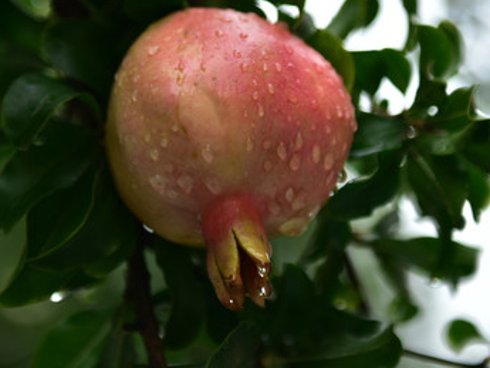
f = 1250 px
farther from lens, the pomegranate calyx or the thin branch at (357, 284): The thin branch
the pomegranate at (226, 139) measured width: 3 inches
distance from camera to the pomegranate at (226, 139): 15 inches
